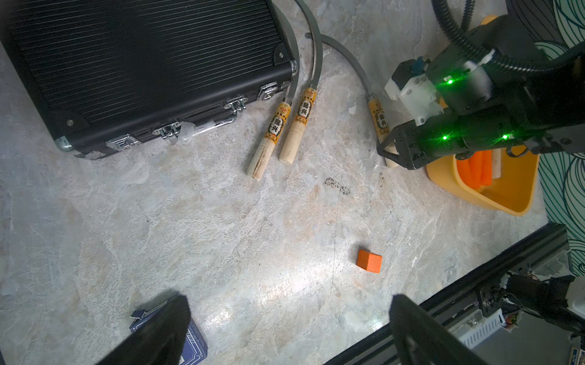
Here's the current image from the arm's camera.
Query: Going by the image alone, is the black ribbed latched case near (x=129, y=67) on the right or the left of the small orange cube near (x=368, y=260)?
Result: left
Query: Relative position in the image: is the small orange cube near (x=368, y=260) right or left of the blue box near (x=193, y=354)?
Result: right
Query: Which is it for the black ribbed latched case near (x=129, y=67) to reach the small orange cube near (x=368, y=260): farther from the camera, or closer to it?
Result: farther
Query: To place the black ribbed latched case near (x=129, y=67) at the small orange cube near (x=368, y=260), would a person move it down or up in the picture?
Result: down
Query: If the gripper has to get closer to the blue box near (x=193, y=354), which way should it move vertically in the image, down or up?
Result: down
